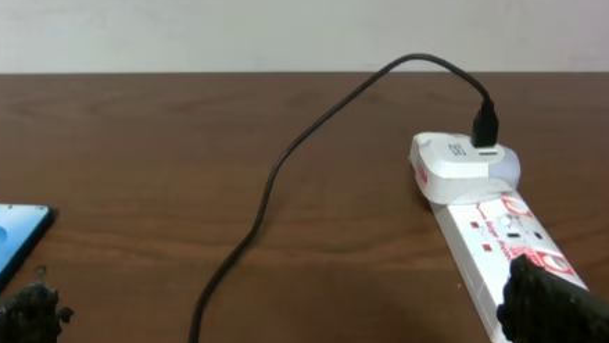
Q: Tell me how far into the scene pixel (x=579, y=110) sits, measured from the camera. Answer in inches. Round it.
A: 21
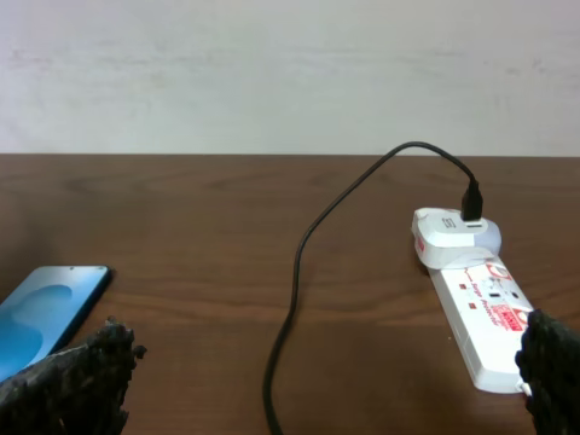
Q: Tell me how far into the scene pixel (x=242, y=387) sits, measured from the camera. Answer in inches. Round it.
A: 11
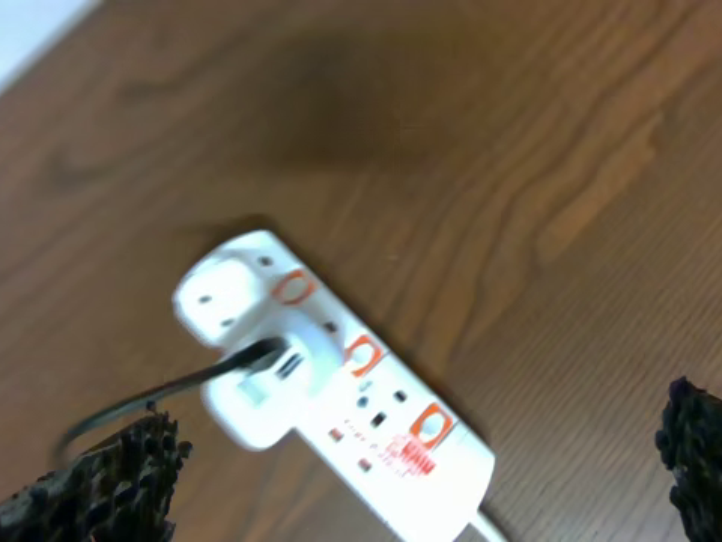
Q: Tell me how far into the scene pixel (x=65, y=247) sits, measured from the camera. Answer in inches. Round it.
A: 13
